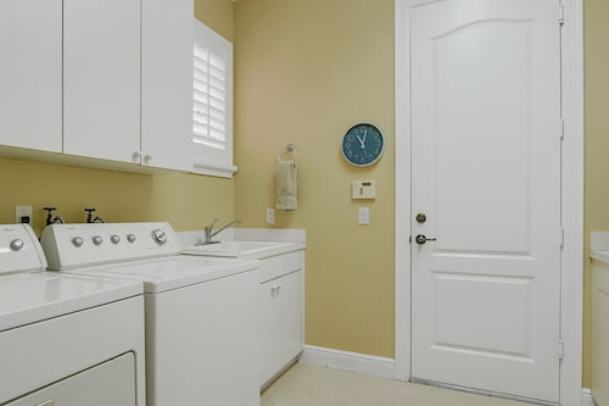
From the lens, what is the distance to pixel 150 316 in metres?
1.26

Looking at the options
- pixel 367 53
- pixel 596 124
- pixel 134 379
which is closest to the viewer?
pixel 134 379

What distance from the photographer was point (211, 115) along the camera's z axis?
2835 millimetres

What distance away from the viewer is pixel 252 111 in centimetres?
310

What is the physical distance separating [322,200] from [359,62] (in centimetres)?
100

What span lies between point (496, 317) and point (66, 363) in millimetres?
2290

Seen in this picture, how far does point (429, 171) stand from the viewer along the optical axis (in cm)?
259

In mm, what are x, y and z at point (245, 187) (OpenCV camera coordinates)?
(-476, -127, 3126)

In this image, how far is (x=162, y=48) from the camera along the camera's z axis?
1890 millimetres

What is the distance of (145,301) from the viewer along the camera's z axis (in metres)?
1.26

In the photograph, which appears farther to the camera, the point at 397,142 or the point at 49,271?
the point at 397,142

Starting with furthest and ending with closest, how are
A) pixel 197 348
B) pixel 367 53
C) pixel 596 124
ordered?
pixel 367 53 → pixel 596 124 → pixel 197 348

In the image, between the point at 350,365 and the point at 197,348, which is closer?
the point at 197,348

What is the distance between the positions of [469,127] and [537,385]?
153 cm

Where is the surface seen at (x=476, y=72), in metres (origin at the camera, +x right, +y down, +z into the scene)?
(1.04, -0.80, 2.49)

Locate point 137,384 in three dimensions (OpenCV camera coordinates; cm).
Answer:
(-52, 56, 120)

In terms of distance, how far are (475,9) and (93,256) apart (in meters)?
2.55

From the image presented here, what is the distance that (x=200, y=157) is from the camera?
2739mm

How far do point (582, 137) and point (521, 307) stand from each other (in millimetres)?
1006

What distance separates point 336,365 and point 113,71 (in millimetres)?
2301

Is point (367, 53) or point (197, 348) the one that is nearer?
point (197, 348)

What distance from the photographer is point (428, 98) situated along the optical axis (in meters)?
2.59

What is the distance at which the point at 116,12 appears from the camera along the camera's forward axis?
1616 millimetres
